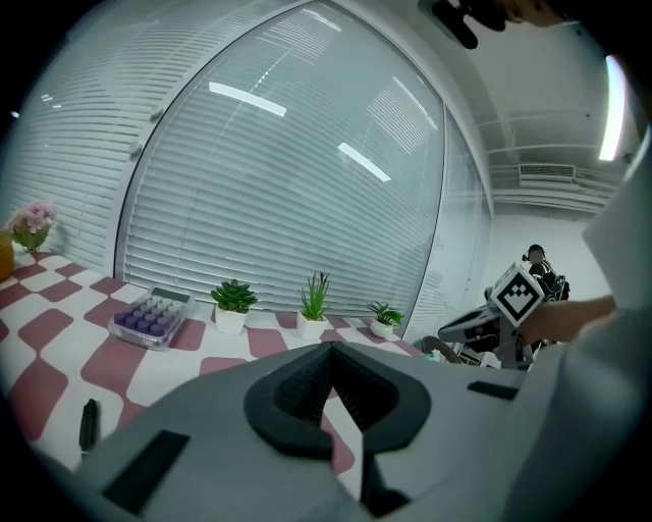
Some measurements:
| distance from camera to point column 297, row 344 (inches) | 10.5 |
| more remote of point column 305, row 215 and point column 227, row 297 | point column 305, row 215 |
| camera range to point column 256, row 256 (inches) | 13.8 |
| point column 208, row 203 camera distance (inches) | 11.0 |
